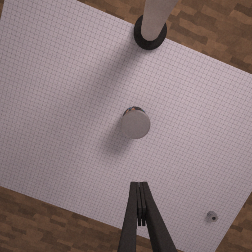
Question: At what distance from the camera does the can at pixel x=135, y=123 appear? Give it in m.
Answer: approximately 0.400 metres

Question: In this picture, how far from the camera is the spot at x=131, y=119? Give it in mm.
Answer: approximately 399 millimetres

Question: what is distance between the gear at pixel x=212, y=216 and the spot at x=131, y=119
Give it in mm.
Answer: approximately 447 millimetres

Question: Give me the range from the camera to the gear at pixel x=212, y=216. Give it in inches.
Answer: approximately 21.6 inches

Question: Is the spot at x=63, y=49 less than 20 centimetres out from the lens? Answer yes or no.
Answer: no

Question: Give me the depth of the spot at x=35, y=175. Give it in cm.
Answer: approximately 55.6 centimetres

